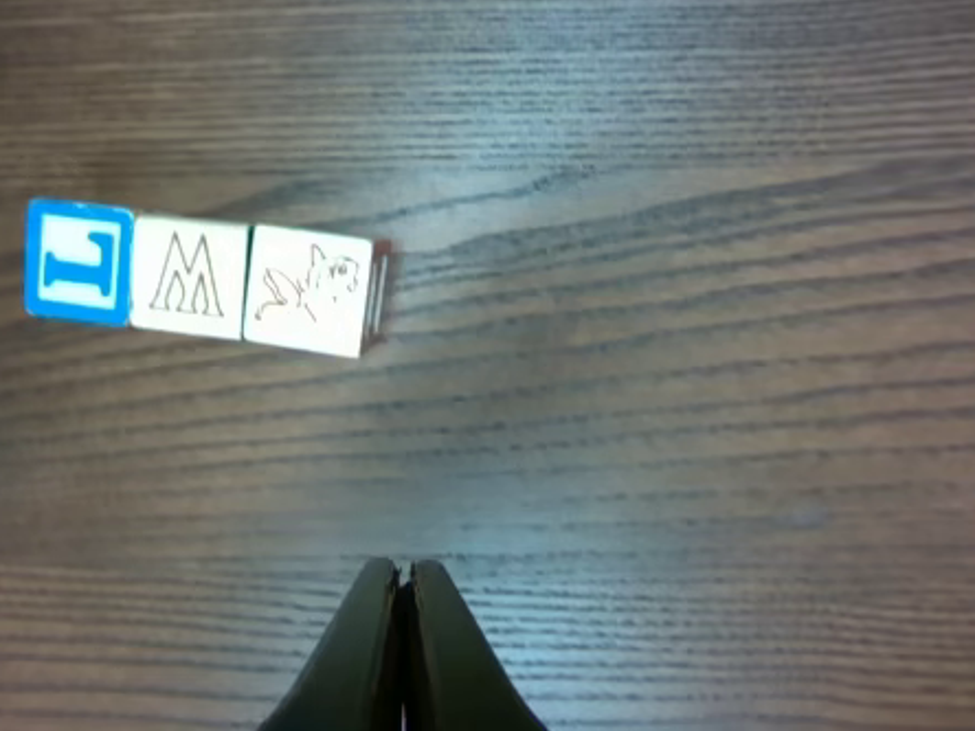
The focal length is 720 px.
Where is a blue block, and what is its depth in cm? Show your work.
Position in the image: (77, 231)
Edges: (74, 318), (82, 204)
Size in pixels = sqrt((82 - 74)**2 + (318 - 204)**2) = 114 px
Actual size ~ 3.0 cm
Distance = focal length * actual size / size in pixels = 720 * 3.0 / 114 = 18.9 cm
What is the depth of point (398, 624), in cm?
8.4
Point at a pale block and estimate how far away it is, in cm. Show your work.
Position in the image: (189, 251)
Edges: (133, 271), (245, 282)
Size in pixels = sqrt((245 - 133)**2 + (282 - 271)**2) = 113 px
Actual size ~ 3.0 cm
Distance = focal length * actual size / size in pixels = 720 * 3.0 / 113 = 19.1 cm
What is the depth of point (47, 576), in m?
0.233
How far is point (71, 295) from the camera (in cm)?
18.6
